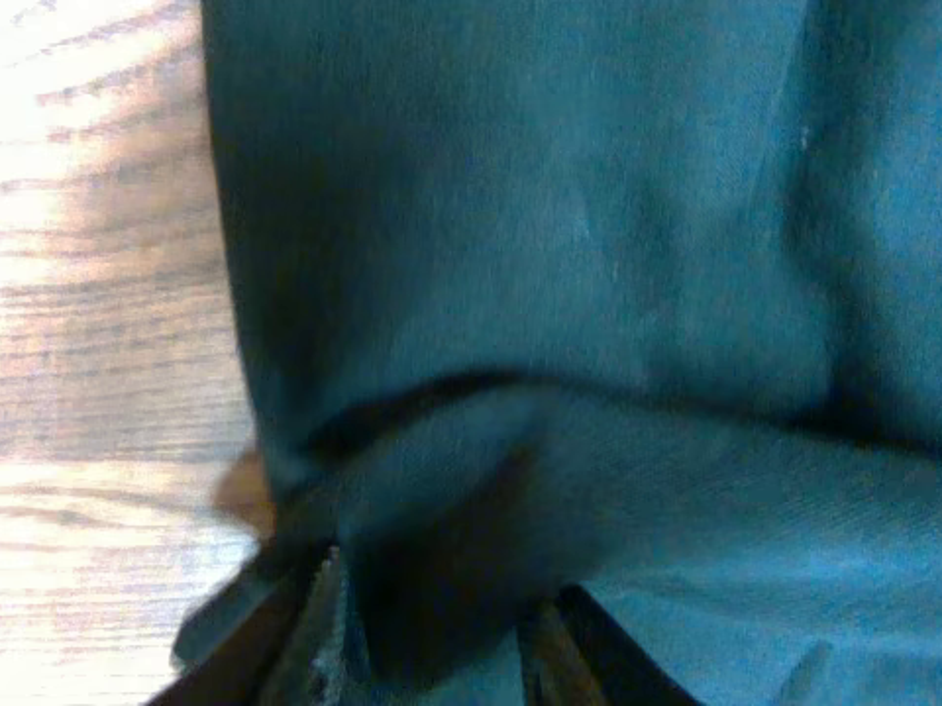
To grab the dark fabric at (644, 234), do I steer left or right?
=> Right
Would the gripper still be short of the dark fabric after advancing 4.3 in in the direction it points? True or false?
=> False
how far up or down should you move the gripper, in its own frame, to line up on the dark fabric?
=> Up 1.5 in
